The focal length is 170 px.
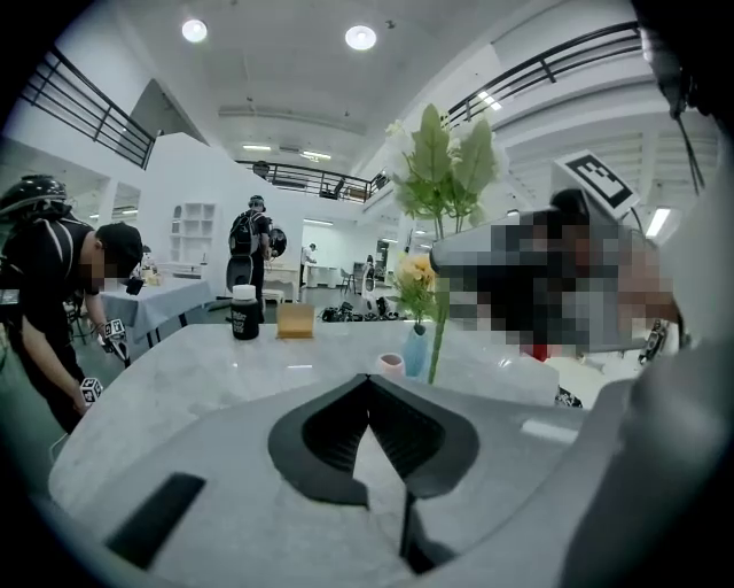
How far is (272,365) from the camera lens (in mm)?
367

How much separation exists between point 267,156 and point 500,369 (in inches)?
370.73

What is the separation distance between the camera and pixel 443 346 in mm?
582

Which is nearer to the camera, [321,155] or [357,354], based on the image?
[357,354]

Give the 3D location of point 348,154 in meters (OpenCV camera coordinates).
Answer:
(-0.850, -5.993, 6.555)

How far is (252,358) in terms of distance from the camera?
1.229ft

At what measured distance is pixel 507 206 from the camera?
2790 mm

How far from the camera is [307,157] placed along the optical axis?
6412 millimetres

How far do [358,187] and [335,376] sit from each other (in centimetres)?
603.5

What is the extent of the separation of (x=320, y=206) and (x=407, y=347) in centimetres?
516.2

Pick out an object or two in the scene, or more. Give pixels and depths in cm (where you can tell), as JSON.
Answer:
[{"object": "blue vase", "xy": [415, 348], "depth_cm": 37.8}, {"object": "small pink cup", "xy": [390, 366], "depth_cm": 22.0}, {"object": "held green stem", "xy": [438, 335]}]

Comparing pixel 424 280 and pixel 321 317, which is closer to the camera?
pixel 424 280

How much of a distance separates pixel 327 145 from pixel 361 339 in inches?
330.11

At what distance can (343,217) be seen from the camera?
196.56 inches

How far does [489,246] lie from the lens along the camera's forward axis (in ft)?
0.353

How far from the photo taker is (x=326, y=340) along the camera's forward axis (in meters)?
0.550

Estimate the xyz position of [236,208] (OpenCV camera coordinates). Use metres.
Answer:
(-2.487, -1.546, 2.680)

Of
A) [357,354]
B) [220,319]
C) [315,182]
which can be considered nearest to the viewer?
[357,354]
